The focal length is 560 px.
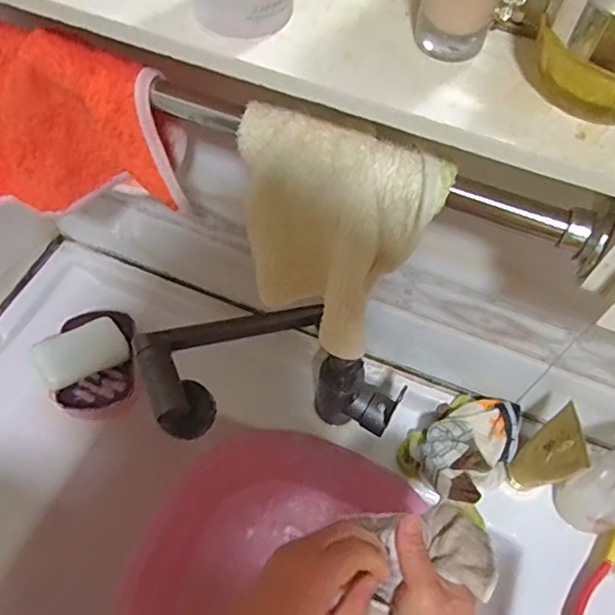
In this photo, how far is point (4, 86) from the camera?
364mm

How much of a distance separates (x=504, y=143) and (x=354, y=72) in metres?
0.079

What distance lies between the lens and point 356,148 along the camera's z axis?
12.22 inches

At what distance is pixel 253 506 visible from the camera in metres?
0.687

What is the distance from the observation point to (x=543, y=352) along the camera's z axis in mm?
539

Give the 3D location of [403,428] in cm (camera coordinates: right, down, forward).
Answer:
(11.5, 14.6, 67.5)

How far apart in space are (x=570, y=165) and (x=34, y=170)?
0.365m

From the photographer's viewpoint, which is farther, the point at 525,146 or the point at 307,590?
the point at 307,590

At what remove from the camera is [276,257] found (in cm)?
39.3

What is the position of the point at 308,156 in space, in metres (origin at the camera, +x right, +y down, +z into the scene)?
(0.001, -0.086, 0.320)

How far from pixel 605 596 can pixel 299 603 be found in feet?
1.401

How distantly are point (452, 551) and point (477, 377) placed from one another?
0.290 metres

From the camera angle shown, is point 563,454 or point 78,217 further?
point 78,217

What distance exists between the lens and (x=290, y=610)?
347 mm

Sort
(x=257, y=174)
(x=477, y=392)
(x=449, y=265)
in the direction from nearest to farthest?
(x=257, y=174) → (x=449, y=265) → (x=477, y=392)

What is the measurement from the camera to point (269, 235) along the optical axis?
0.379 m

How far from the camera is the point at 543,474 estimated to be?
57.6 centimetres

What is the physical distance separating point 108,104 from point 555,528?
2.096ft

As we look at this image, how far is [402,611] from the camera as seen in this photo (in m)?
0.373

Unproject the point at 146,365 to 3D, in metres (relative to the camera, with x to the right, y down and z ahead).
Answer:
(-0.134, 0.048, 0.465)

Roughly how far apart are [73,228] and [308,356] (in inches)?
14.33

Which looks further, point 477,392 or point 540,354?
point 477,392

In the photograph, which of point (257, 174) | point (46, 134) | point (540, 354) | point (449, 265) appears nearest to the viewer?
point (257, 174)
